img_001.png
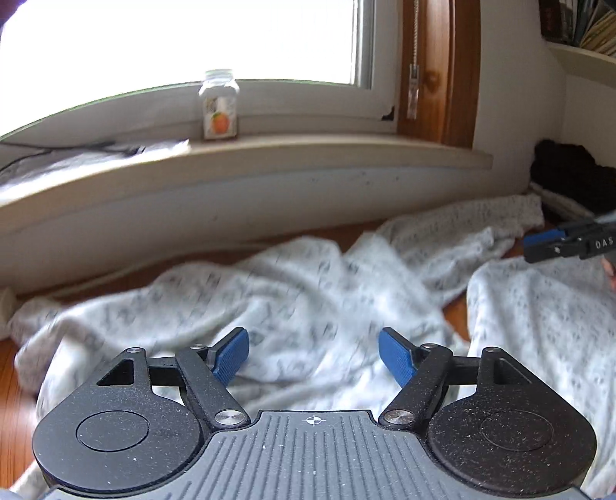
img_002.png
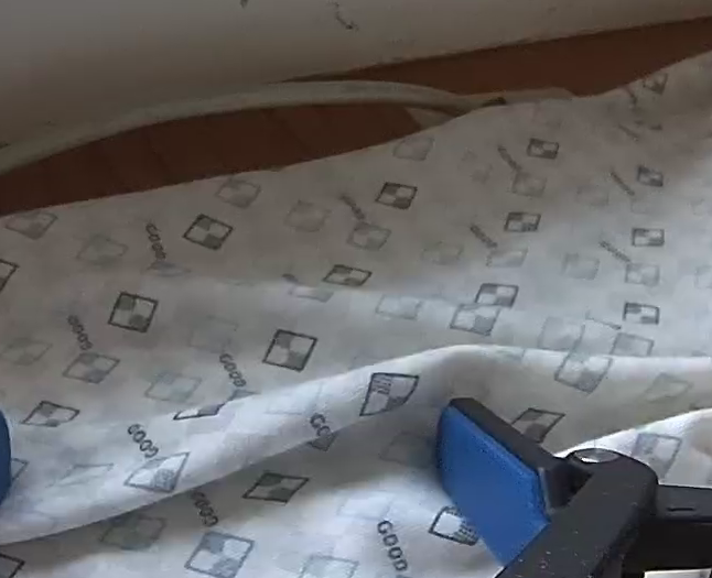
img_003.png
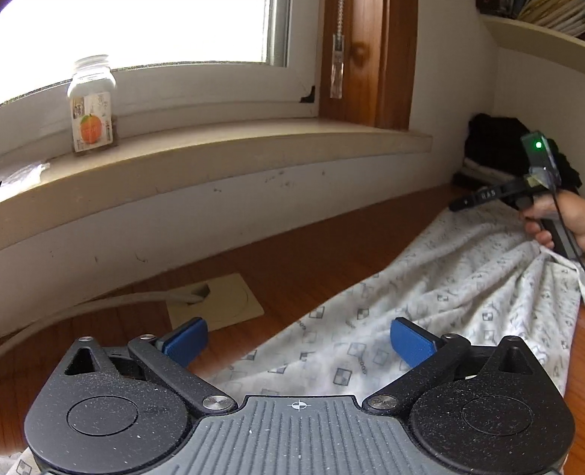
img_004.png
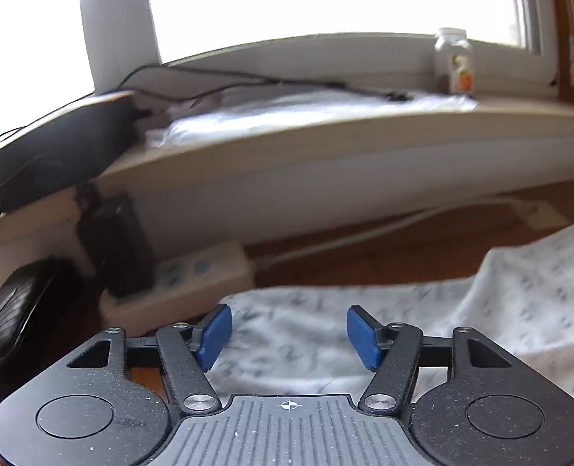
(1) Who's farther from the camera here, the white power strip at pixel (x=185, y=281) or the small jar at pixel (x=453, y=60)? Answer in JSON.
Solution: {"value": "small jar"}
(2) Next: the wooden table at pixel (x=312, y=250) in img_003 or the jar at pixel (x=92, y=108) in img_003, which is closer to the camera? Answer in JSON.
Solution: {"value": "jar"}
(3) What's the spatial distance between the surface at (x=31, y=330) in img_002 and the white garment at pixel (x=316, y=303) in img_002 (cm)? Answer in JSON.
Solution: {"value_cm": 6.5}
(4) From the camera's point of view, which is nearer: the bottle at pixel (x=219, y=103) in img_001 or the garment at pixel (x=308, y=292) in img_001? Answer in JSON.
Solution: {"value": "garment"}
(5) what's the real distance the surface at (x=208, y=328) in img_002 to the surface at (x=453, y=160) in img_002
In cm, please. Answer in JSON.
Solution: {"value_cm": 9.3}
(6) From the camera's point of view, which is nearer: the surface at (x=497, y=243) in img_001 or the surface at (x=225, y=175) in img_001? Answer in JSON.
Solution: {"value": "surface at (x=225, y=175) in img_001"}
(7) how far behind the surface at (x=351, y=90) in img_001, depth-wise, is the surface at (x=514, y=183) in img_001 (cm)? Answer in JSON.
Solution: {"value_cm": 16.6}
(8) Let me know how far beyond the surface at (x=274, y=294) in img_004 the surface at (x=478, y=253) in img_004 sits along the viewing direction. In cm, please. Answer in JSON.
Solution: {"value_cm": 5.1}
